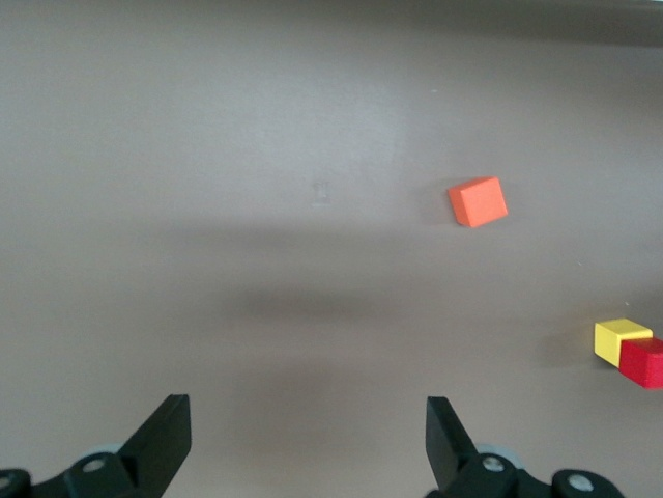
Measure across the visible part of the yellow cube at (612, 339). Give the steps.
Physical size ≈ 6.7 cm
Opposite edges: (596, 354), (633, 322)
Size in pixels = sqrt((633 - 596)^2 + (354 - 322)^2) = 49 px
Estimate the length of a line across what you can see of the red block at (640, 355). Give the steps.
Physical size ≈ 5.9 cm
Opposite edges: (640, 339), (640, 385)
Size in pixels = 385 - 339 = 46 px
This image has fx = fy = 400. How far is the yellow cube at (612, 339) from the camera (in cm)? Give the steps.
Depth = focal length * physical size / size in pixels = 400 * 6.7 / 49 = 54.7 cm
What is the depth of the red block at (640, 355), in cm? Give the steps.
Depth = focal length * physical size / size in pixels = 400 * 5.9 / 46 = 51.3 cm
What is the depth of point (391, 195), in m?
0.533
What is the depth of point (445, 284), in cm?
56.1
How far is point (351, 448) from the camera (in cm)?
59.8
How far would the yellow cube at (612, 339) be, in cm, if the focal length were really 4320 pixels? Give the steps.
Depth = focal length * physical size / size in pixels = 4320 * 6.7 / 49 = 590.7 cm
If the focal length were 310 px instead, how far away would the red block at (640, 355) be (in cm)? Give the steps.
Depth = focal length * physical size / size in pixels = 310 * 5.9 / 46 = 39.8 cm
